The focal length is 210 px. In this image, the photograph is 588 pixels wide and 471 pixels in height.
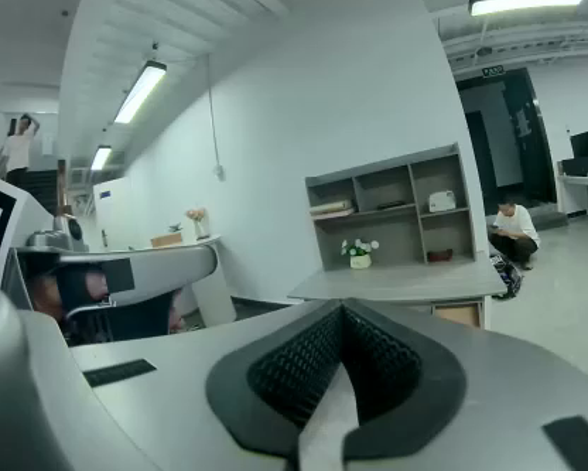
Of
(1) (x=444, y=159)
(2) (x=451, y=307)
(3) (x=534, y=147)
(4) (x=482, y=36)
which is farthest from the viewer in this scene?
(3) (x=534, y=147)

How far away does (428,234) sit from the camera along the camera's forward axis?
989 mm

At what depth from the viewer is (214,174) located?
1.901 meters

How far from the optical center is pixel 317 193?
127.5cm

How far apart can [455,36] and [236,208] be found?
3088 millimetres

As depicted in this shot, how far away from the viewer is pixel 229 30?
1.416 meters

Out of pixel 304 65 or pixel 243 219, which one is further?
pixel 243 219

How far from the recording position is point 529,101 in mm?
1528

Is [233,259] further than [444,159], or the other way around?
[233,259]

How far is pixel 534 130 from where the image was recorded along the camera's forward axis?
1.647m

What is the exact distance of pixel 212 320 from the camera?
1.735m

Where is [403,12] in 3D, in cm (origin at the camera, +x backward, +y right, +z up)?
(-67.6, 55.2, 126.7)

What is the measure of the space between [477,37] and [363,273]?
9.307 ft

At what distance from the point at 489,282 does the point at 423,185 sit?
58.1 cm

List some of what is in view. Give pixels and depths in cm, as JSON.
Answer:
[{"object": "grey counter", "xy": [393, 282], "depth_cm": 90.9}, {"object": "person crouching", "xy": [510, 236], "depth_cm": 137.8}, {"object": "flower pot", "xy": [351, 251], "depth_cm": 116.6}, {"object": "small brown panel", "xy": [462, 316], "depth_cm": 66.2}]

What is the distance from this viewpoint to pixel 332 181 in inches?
45.19

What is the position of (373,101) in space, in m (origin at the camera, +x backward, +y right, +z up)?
(-0.950, 0.415, 0.737)

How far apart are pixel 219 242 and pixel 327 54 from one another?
5.913 ft
